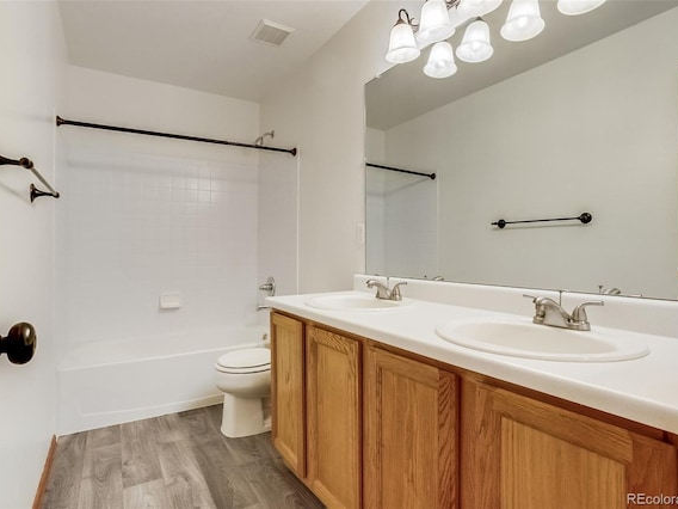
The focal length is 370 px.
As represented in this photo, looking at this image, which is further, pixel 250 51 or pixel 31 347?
pixel 250 51

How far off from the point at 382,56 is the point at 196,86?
5.90 ft

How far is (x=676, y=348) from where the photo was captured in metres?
0.90

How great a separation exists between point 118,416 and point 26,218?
4.88 feet

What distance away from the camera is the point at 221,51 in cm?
245

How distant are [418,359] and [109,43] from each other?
2.70 m

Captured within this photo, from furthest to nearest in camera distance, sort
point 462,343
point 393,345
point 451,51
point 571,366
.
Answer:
point 451,51
point 393,345
point 462,343
point 571,366

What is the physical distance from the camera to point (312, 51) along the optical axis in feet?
8.07

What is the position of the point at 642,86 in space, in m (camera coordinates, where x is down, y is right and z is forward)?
(-0.47, 0.85, 1.08)

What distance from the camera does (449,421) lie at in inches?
35.4

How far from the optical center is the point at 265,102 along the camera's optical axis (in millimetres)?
3227

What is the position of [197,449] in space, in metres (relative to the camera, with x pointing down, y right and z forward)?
(1.02, -0.74, 1.90)

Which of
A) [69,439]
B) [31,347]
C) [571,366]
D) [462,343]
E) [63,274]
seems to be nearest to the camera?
[31,347]

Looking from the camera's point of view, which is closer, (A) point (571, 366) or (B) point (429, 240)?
(A) point (571, 366)

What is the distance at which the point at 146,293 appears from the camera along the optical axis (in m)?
2.89

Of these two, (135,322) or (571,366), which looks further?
(135,322)

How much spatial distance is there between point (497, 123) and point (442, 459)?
120cm

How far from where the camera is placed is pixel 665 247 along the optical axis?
41.1 inches

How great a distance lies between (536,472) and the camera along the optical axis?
0.74 metres

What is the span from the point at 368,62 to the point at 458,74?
61cm

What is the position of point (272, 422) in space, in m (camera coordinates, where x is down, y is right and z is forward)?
(0.81, -0.32, 1.77)

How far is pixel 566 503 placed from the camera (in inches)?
27.7

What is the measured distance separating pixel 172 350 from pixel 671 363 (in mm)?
2939
